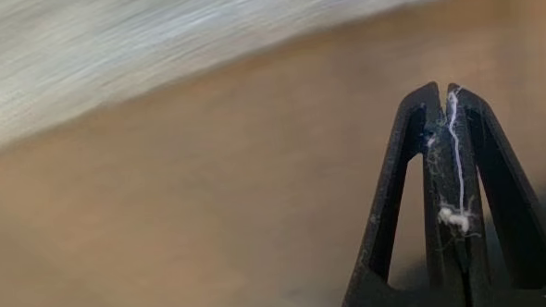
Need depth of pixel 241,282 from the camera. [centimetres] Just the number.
54.2
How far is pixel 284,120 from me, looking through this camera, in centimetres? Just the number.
40.0
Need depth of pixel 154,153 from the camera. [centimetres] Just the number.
40.2
